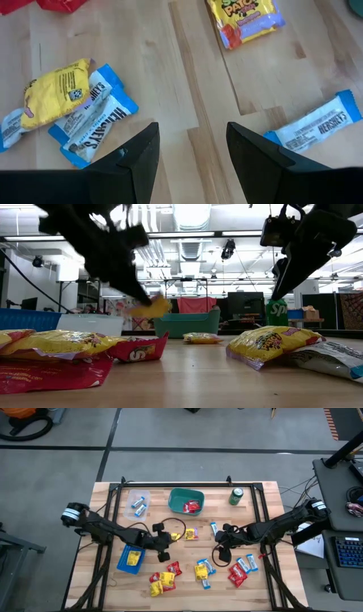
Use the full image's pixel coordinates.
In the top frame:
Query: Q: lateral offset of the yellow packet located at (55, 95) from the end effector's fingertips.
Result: left: 13.0 centimetres
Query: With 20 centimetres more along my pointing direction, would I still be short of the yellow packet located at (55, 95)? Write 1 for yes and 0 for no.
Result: 0
